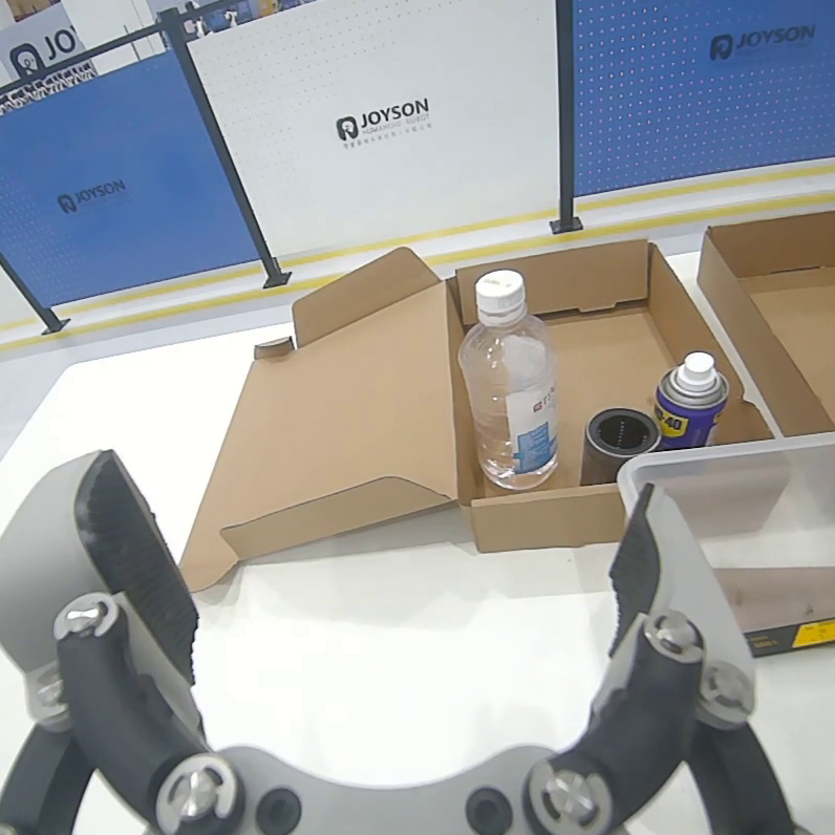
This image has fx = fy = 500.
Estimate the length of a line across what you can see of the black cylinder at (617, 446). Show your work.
Actual span ≈ 4.7 cm
Edge pixels: (584, 446), (655, 446)
Span in the image = 655 − 584 = 71 px
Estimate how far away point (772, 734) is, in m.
0.276
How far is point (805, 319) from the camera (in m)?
0.480
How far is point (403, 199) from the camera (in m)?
2.399
